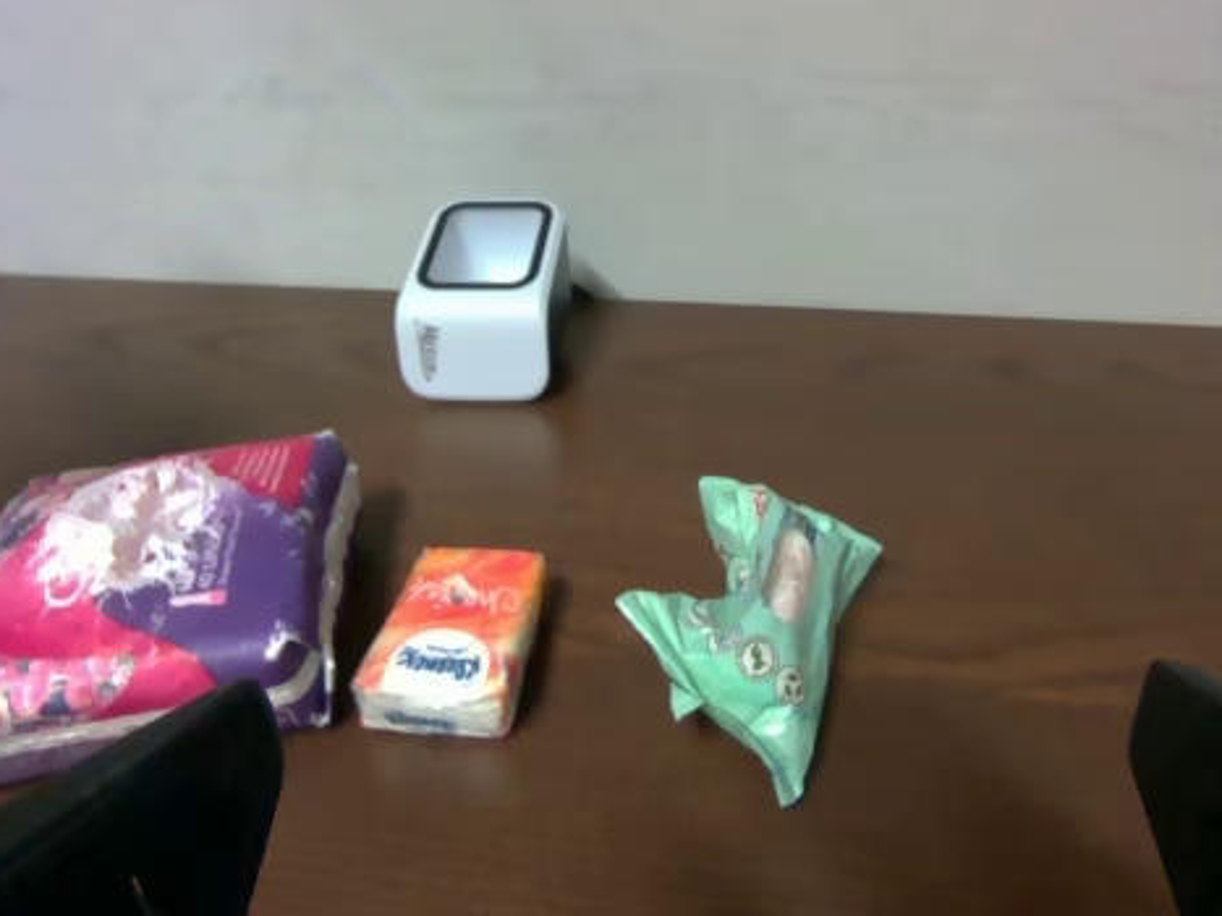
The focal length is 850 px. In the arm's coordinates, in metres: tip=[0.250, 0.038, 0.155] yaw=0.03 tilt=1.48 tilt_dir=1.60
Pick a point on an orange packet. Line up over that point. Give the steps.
Orange packet: pixel (440, 676)
Going straight down, the gripper lands: below the picture
Offset right in the picture ≈ -0.088 m
Offset up in the picture ≈ 0.142 m
Picture right, in the arm's axes = (cos(yaw), sin(yaw)) = (cos(0.03), sin(0.03)) = (1.000, 0.030)
Picture up, in the arm's axes = (-sin(yaw), cos(yaw)) = (-0.030, 1.000)
Move = offset right · picture right + offset up · picture up = -0.088 · (1.000, 0.030) + 0.142 · (-0.030, 1.000) = (-0.092, 0.139) m
New position = tip + move = (0.250, 0.038) + (-0.092, 0.139) = (0.158, 0.177) m
Length of the move = √((-0.092)² + 0.139²) = 0.167 m
Lined up before the move (within 0.02 m)? 0.167 ≥ 0.02, so no
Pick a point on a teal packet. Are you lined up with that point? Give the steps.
Teal packet: pixel (741, 645)
Going straight down, the gripper lands: below the picture
Offset right in the picture ≈ 0.012 m
Offset up in the picture ≈ 0.143 m
Picture right, in the arm's axes = (cos(yaw), sin(yaw)) = (cos(0.03), sin(0.03)) = (1.000, 0.030)
Picture up, in the arm's axes = (-sin(yaw), cos(yaw)) = (-0.030, 1.000)
Move = offset right · picture right + offset up · picture up = 0.012 · (1.000, 0.030) + 0.143 · (-0.030, 1.000) = (0.008, 0.143) m
New position = tip + move = (0.250, 0.038) + (0.008, 0.143) = (0.258, 0.181) m
Length of the move = √(0.008² + 0.143²) = 0.143 m
Lined up (within 0.02 m)? 0.143 ≥ 0.02, so no
